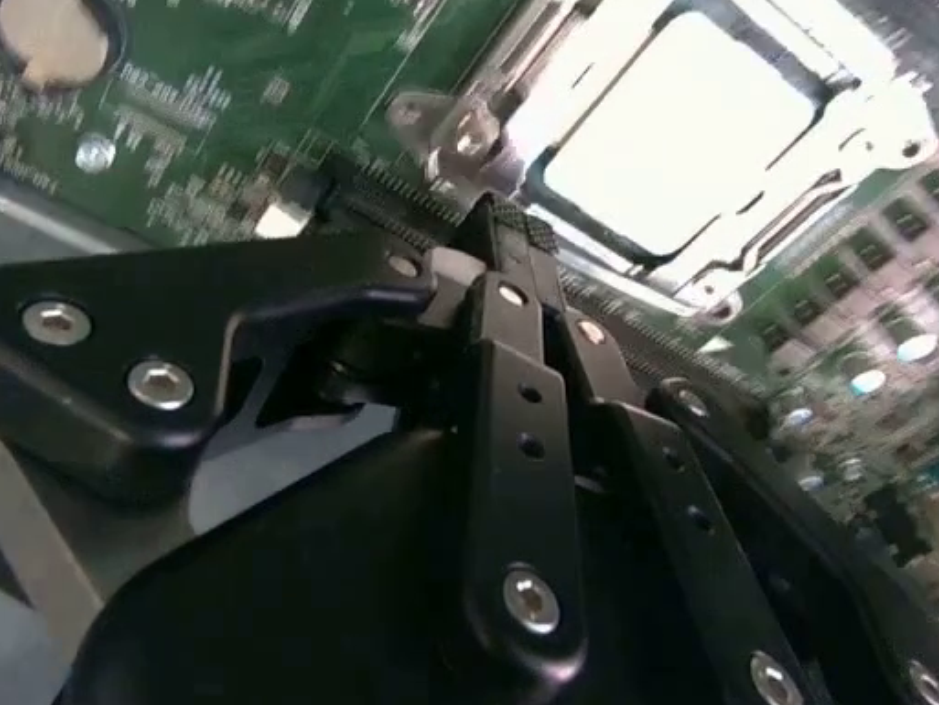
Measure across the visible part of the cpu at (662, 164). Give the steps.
True span: about 4.7 cm
Endpoints: (608, 228), (756, 54)
Apparent span = sqrt((756 - 608)^2 + (228 - 54)^2) = 228 px
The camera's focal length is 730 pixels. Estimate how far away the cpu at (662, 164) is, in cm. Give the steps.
Depth = focal length * true span / apparent span = 730 * 4.7 / 228 = 15.0 cm
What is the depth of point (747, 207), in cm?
16.2
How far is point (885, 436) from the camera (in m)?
0.220
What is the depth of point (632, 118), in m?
0.148
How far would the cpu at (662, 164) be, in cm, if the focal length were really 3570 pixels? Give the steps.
Depth = focal length * true span / apparent span = 3570 * 4.7 / 228 = 73.6 cm
